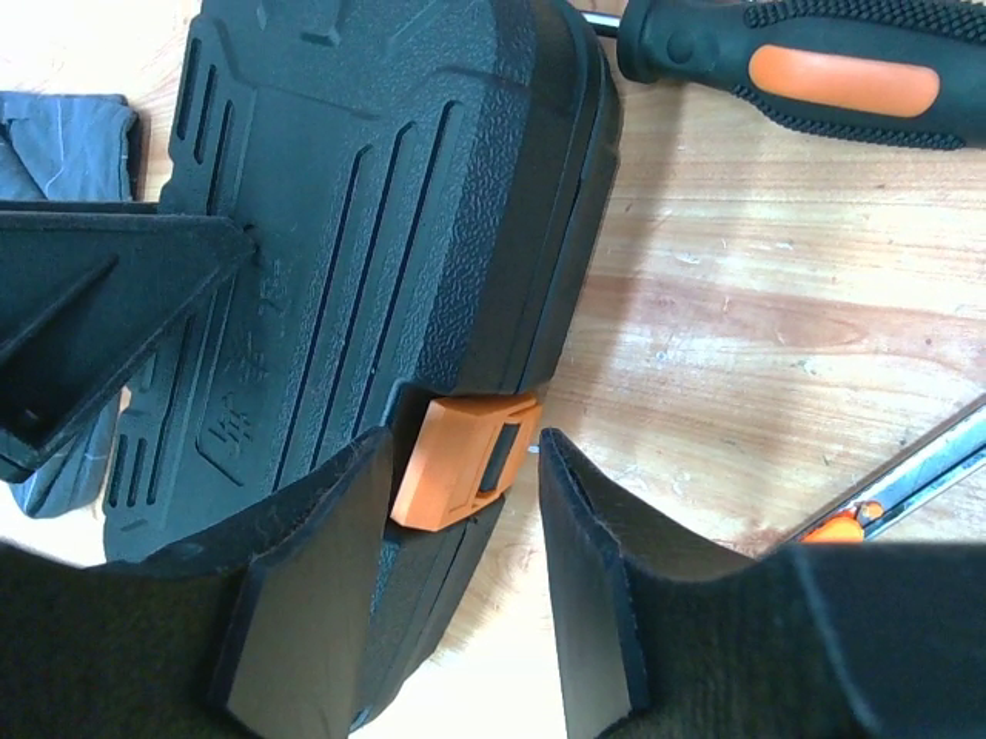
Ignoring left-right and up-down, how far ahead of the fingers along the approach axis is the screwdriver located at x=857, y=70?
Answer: 47 millimeters
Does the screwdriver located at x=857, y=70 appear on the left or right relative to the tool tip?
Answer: Right
